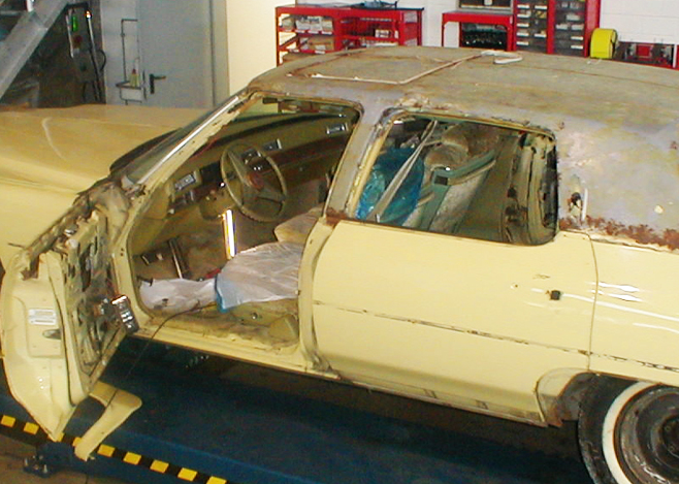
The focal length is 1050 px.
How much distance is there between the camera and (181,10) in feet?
33.1

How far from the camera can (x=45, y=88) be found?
9879mm

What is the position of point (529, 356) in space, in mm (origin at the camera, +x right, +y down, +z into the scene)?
(653, 393, 3597)

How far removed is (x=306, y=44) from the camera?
9171mm

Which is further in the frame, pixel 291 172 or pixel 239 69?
pixel 239 69

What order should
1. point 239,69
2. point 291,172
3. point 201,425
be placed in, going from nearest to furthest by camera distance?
point 201,425, point 291,172, point 239,69

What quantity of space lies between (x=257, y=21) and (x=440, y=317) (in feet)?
24.3

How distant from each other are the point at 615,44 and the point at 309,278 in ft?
16.8

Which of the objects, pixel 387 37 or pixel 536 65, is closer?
pixel 536 65

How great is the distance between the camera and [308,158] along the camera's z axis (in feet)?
18.1

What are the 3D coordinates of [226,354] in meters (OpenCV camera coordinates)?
(-0.46, 0.45, 4.23)

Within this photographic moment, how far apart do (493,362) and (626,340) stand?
0.48m

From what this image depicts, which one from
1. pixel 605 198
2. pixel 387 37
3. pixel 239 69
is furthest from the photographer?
pixel 239 69

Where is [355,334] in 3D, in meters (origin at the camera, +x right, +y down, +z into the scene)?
(0.06, 0.34, 3.90)

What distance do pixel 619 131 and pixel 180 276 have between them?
2.36 metres

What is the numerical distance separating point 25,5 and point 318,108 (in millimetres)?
3809

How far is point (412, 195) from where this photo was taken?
4153 mm

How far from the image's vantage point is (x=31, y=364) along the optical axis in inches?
160

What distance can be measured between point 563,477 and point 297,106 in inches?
96.6

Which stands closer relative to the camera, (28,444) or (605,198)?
(605,198)

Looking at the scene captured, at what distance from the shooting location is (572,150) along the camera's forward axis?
11.7 feet

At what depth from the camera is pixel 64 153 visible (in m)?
5.15

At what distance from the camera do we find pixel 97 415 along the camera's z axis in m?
4.49
